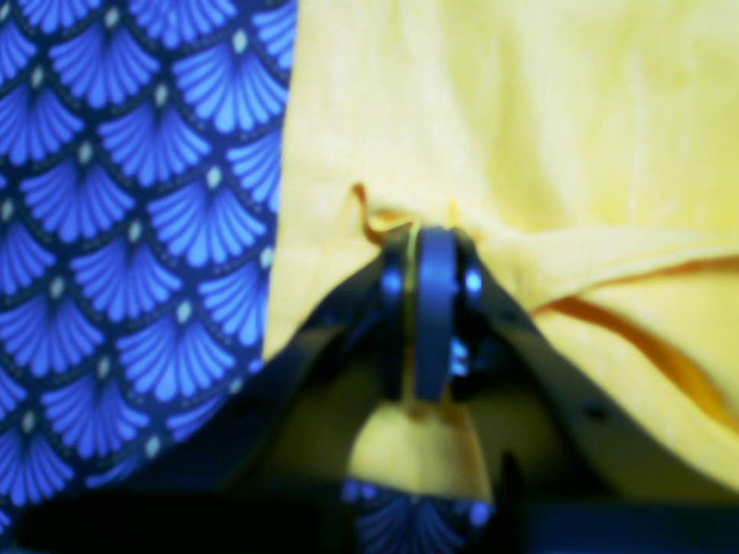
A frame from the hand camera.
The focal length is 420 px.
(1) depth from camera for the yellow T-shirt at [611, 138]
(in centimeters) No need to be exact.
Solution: 12cm
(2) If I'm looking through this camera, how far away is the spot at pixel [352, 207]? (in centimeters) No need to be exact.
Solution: 12cm
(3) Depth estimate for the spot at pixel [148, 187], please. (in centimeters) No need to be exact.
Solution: 13cm
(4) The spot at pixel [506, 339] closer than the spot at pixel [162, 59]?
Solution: yes
